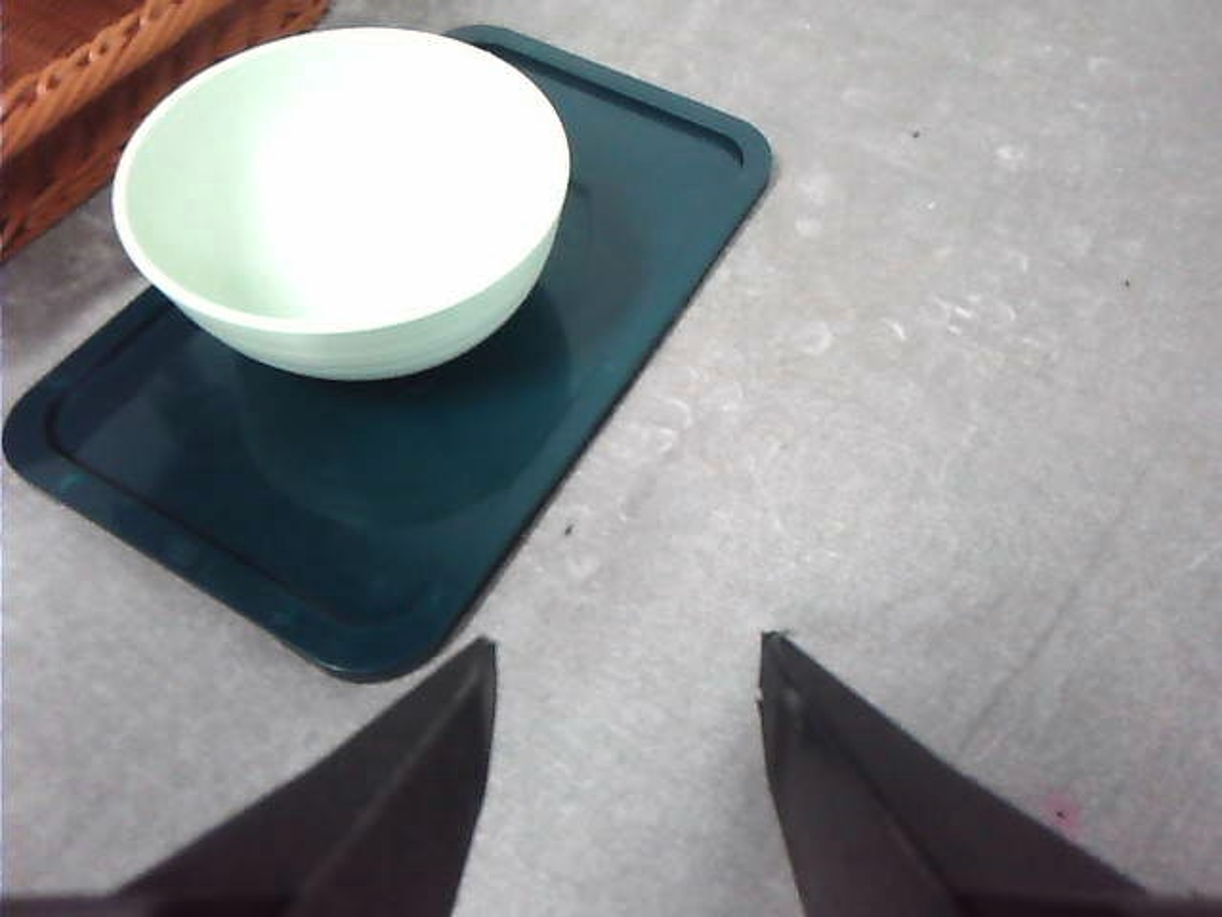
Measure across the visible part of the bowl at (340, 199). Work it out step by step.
Physical size ≈ 12.9 cm
Edges: (127, 144), (548, 249)
Apparent size = √((548 - 127)² + (249 - 144)²) = 434 px
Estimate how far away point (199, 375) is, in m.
0.29
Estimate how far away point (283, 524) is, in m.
0.27
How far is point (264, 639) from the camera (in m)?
0.25
